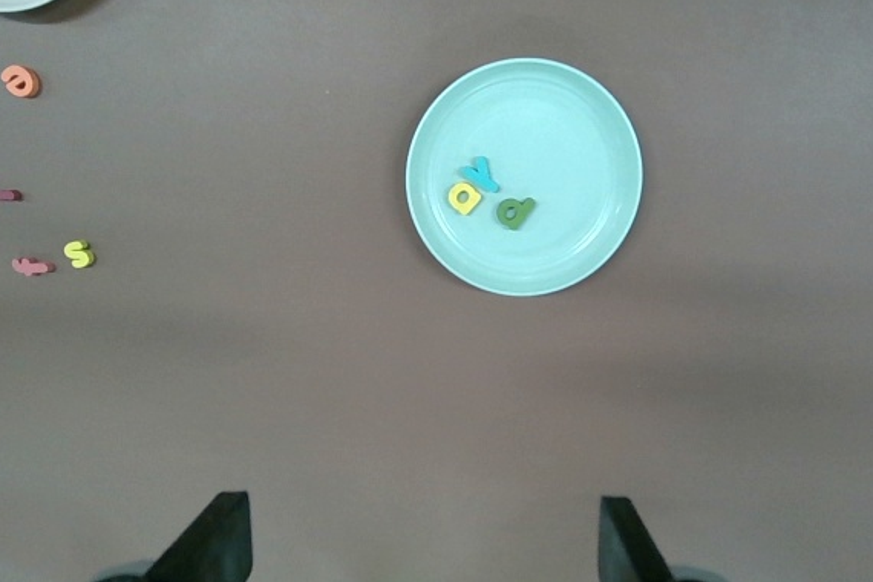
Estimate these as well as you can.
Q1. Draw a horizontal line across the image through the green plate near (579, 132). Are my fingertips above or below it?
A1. Below.

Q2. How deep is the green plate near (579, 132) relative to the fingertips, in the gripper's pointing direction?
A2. 35.9 cm.

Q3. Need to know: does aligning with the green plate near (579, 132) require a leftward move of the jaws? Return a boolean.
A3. False

